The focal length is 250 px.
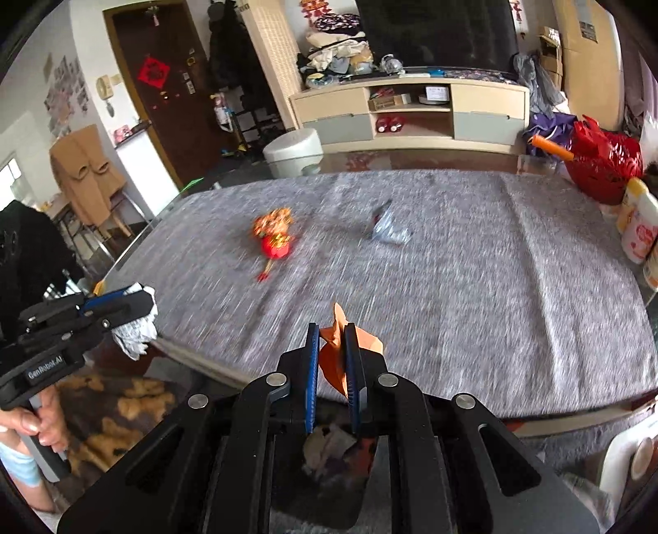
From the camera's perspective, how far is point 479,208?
31.5 centimetres

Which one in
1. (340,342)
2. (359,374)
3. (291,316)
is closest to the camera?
(359,374)

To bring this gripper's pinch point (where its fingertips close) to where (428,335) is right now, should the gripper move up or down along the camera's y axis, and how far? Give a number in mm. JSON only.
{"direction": "down", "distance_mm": 24}

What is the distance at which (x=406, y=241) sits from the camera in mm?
306

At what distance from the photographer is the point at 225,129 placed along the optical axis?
1.96 m

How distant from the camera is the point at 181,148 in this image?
1821 mm

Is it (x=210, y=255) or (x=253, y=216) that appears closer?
(x=210, y=255)

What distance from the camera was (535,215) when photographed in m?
0.27

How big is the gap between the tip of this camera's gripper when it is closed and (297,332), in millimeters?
131

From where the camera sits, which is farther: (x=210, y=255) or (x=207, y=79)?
(x=207, y=79)

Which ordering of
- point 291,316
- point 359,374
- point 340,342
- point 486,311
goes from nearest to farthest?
point 359,374
point 340,342
point 486,311
point 291,316

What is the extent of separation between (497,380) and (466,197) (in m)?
0.28

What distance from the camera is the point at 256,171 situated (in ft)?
2.07

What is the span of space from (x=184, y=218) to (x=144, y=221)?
139.3cm

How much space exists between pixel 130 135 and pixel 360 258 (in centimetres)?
180.0

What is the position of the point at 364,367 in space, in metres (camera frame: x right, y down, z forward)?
(0.014, 0.036, 0.090)

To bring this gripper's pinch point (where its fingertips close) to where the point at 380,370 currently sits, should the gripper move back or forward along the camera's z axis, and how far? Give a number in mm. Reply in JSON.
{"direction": "back", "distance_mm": 42}

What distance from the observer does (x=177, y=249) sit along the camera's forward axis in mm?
448

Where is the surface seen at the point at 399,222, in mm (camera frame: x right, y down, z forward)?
(98, -66, 334)

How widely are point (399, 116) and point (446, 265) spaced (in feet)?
5.12

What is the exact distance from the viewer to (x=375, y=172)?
44.5cm

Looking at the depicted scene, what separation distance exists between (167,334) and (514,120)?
68.20 inches

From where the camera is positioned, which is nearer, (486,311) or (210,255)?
(486,311)

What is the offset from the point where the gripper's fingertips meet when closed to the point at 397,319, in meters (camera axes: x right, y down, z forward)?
(0.066, 0.011, 0.107)

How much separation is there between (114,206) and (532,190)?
6.651ft

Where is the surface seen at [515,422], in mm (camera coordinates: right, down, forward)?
(154, 125, 137)

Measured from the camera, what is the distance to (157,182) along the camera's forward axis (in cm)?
149.8
